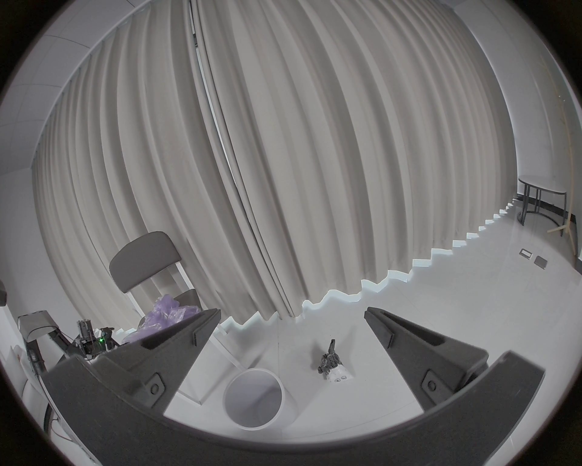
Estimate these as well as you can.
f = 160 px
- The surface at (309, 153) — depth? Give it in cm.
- 69.4 cm, roughly.
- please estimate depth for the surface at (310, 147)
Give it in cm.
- The camera is 68.3 cm from the surface at (310, 147).
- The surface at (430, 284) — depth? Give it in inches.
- 29.6 in from the camera.
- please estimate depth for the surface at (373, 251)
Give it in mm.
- That's 839 mm.
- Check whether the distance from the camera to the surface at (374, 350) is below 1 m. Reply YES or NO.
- YES
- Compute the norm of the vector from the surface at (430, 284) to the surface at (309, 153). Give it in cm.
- I get 104.8 cm.
